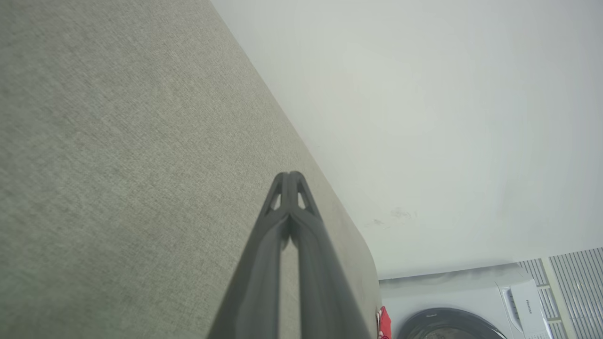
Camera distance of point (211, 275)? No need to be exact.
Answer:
18 centimeters
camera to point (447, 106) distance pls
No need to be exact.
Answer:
61 centimeters
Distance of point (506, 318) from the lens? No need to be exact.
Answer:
88 centimeters
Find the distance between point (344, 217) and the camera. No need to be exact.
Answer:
55 centimeters
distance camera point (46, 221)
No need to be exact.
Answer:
11 centimeters
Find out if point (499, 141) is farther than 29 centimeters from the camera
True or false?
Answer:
True
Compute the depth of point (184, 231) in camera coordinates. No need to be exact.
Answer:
18 centimeters
